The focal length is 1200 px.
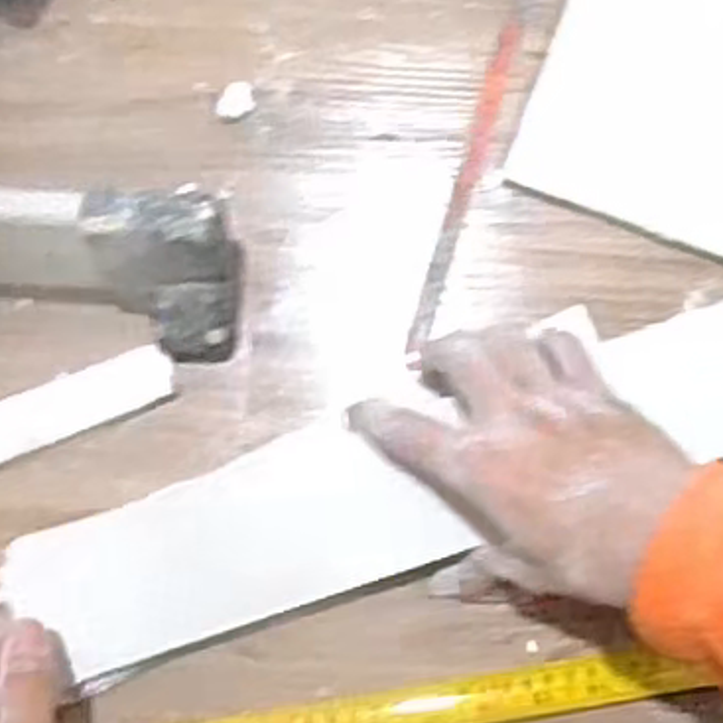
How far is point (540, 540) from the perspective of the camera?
1.522 feet

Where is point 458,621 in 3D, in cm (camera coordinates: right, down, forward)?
(4.6, 12.1, 56.3)

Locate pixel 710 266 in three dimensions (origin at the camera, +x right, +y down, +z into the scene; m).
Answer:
(0.172, -0.047, 0.575)

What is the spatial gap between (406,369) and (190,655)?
166 mm

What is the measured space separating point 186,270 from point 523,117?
18.3cm

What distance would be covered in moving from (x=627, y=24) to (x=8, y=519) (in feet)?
1.250

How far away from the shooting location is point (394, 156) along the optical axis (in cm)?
59.3

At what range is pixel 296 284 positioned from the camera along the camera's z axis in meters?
0.592

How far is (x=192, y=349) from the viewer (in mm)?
571

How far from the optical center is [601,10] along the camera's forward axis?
1.941ft

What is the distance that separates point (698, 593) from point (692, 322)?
0.154m

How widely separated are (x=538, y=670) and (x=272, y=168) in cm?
27.3

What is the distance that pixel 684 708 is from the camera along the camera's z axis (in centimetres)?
55.1

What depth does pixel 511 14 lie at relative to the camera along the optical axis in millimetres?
601

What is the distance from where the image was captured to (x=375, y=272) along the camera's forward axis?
0.587 m

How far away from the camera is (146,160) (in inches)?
23.65

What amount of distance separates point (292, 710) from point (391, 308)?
191 mm

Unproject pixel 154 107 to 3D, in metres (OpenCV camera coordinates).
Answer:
(-0.102, -0.128, 0.610)
